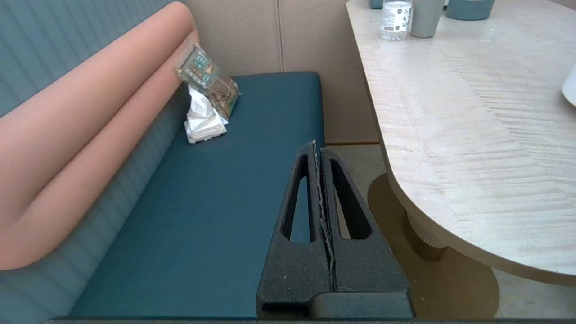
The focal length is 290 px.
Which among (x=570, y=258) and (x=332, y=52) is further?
(x=332, y=52)

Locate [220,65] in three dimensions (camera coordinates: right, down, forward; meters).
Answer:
(-0.359, -0.521, 1.517)

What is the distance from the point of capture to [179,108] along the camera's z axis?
3.705 feet

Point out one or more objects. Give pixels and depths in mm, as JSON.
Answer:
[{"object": "crumpled tissue", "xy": [203, 119], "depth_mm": 1051}, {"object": "snack packet", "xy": [208, 78], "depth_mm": 1097}, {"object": "blue bench", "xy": [202, 203], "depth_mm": 812}]

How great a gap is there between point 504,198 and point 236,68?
1411 mm

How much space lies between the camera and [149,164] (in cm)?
92.4

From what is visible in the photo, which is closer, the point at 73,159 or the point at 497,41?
the point at 73,159

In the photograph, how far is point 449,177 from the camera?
36.8 centimetres

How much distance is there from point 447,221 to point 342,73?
51.29 inches

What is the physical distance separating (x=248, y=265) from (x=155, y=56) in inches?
27.04

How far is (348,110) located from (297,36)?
0.50m

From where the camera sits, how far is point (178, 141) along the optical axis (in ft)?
3.47

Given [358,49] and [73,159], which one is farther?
[358,49]

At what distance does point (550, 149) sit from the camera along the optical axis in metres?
0.40

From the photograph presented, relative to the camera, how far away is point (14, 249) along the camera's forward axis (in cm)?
47.5

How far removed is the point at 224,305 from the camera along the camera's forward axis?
58.4 cm

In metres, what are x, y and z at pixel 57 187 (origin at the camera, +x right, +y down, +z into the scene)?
(-0.444, 0.045, 0.550)

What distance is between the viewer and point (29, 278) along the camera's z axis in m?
0.53
